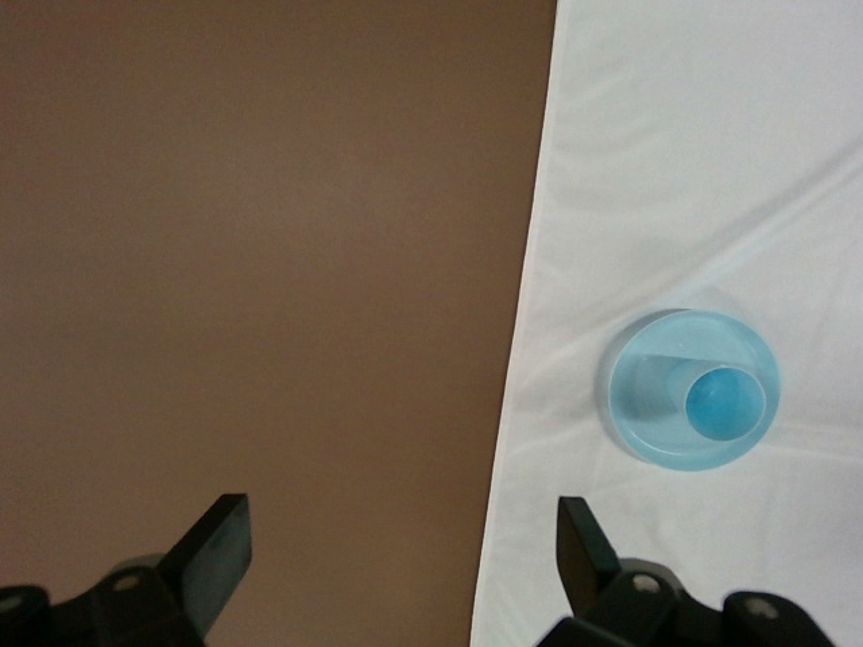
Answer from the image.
The plate is approximately 0.187 metres in width.
From where the picture was taken, the cup is about 0.534 metres away.
Relative to the camera, the plate sits at a depth of 0.594 metres.
